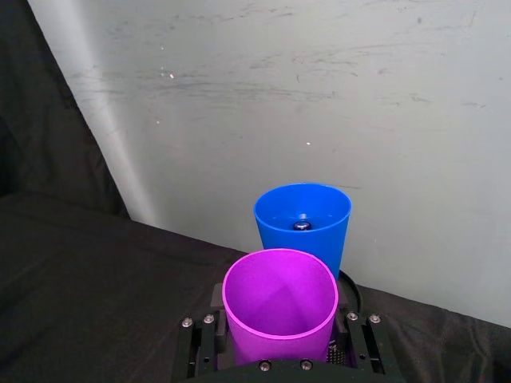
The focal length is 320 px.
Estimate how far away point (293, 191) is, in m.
0.233
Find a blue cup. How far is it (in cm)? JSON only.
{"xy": [304, 217], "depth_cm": 23.8}
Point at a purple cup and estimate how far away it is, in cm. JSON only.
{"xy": [279, 291], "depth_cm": 14.8}
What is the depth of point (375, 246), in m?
0.695
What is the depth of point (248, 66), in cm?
61.5
